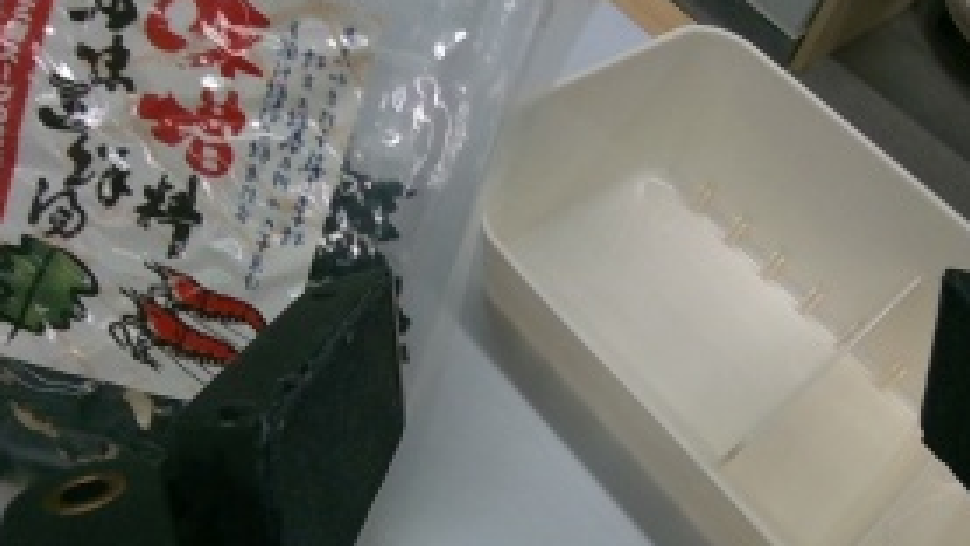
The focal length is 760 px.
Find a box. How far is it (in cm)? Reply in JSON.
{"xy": [719, 246], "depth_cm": 37.8}
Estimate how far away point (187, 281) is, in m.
0.208
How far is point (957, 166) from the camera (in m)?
1.515
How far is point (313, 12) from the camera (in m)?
0.203
